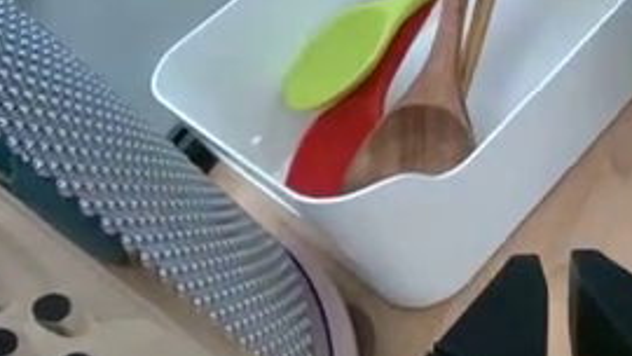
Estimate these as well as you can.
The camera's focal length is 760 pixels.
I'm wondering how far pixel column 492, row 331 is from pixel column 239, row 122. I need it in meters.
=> Approximately 0.280 meters.
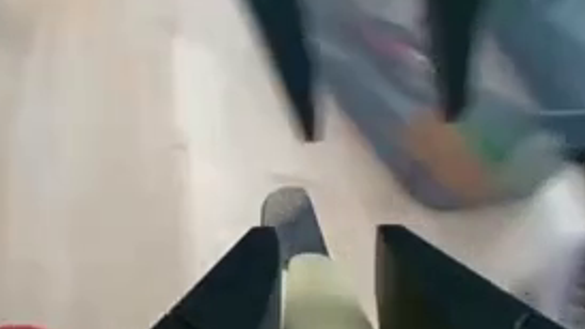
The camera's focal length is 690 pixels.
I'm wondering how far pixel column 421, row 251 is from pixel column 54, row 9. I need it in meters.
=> Approximately 0.315 meters.
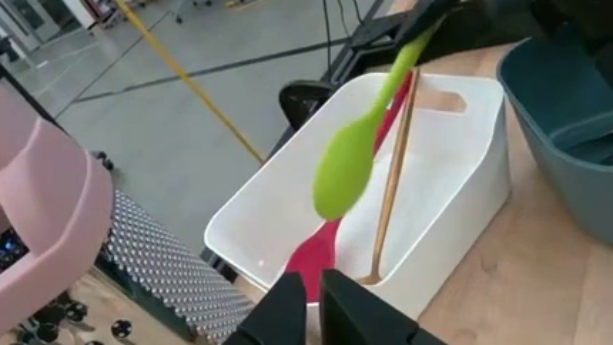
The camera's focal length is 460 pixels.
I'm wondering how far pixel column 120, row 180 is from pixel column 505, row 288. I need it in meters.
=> Approximately 2.801 meters.
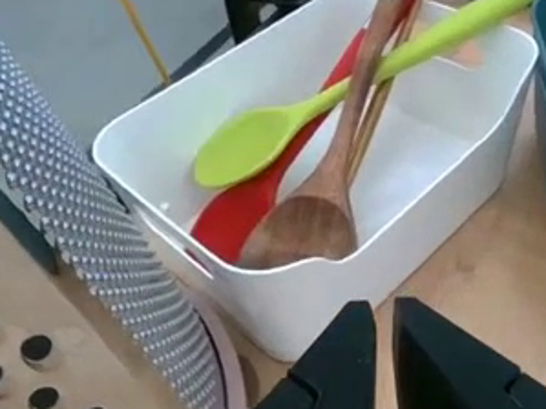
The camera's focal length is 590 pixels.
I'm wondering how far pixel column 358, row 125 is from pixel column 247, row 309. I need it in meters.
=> Approximately 0.111 meters.
